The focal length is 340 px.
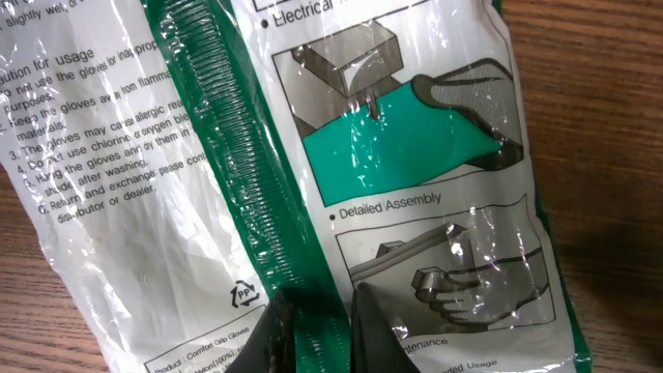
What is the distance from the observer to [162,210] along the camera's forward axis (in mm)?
86

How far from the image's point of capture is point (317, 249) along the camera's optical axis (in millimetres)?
85

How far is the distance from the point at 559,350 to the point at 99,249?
0.417 feet

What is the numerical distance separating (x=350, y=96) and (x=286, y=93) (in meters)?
0.015

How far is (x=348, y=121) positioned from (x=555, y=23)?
6.2 centimetres

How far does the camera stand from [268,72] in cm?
7.7

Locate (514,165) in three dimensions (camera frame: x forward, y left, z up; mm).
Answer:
(81, -44, 5)

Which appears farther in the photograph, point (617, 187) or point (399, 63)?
point (617, 187)

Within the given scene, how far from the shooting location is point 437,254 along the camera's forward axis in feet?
0.277

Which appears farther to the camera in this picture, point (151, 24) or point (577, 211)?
point (577, 211)

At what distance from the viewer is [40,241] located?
0.088m

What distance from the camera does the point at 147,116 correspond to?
0.267 ft

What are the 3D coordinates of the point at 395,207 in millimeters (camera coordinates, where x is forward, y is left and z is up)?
(82, -15, -5)

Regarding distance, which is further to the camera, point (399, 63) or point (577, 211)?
point (577, 211)

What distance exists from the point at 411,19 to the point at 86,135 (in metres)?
0.081

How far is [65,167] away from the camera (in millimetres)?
82

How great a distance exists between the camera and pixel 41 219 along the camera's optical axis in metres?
0.085

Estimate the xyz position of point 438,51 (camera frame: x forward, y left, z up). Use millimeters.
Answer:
(75, -24, 31)

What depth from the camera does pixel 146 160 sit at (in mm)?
83

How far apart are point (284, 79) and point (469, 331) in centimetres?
8.0
